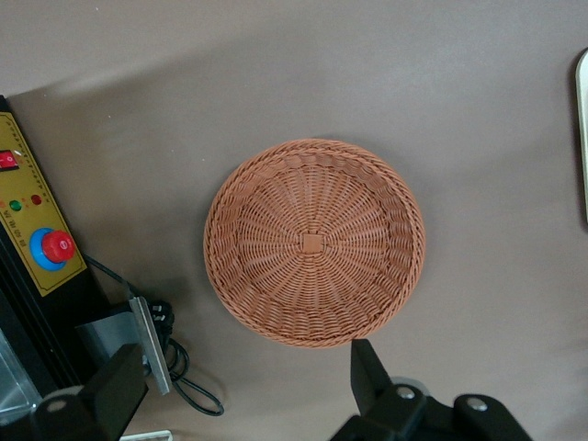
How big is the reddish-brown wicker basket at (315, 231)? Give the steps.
True size ≈ 28.8 cm
Opposite edges: (204, 243), (424, 243)
Size in pixels = 424 - 204 = 220 px
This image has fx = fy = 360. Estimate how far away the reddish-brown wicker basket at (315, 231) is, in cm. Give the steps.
Depth = focal length * true size / size in pixels = 360 * 28.8 / 220 = 47.1 cm
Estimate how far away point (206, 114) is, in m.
0.479
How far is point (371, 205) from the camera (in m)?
0.493
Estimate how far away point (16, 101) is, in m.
0.479
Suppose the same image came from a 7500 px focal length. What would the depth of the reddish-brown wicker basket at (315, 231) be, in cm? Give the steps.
Depth = focal length * true size / size in pixels = 7500 * 28.8 / 220 = 981.8 cm
